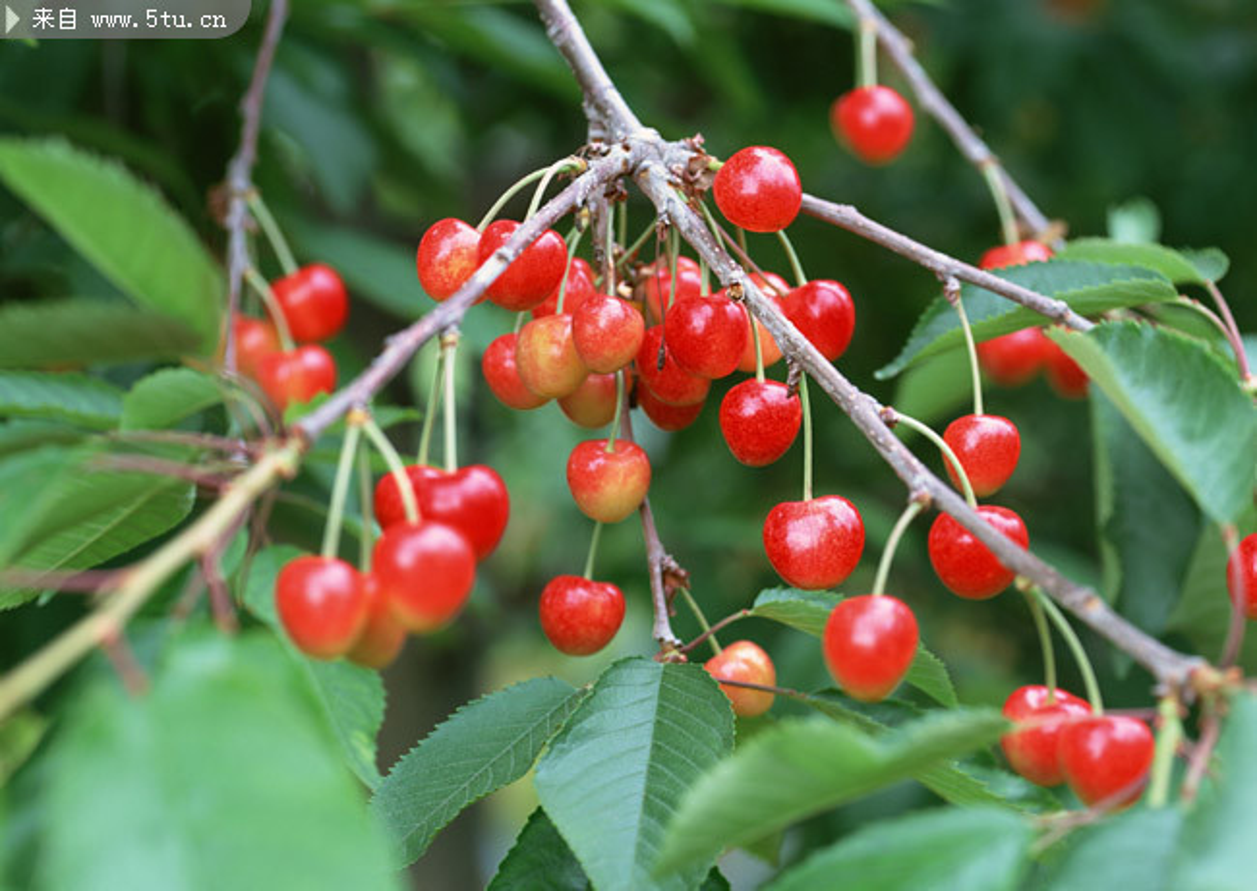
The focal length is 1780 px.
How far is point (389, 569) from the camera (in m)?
0.321
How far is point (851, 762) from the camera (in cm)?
29.8
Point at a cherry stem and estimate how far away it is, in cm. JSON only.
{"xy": [894, 544], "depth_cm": 33.6}
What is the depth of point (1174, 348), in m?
0.351
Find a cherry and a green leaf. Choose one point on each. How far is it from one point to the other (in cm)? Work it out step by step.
Cherry: at (424, 573), depth ≈ 32.1 cm
Green leaf: at (813, 776), depth ≈ 30.0 cm
Offset in the image plane ≈ 7.5 cm
Depth offset = 32.1 - 30.0 = 2.1 cm
Straight-line distance = sqrt(offset in the image plane^2 + depth offset^2) = sqrt(7.5^2 + 2.1^2) = 7.8 cm
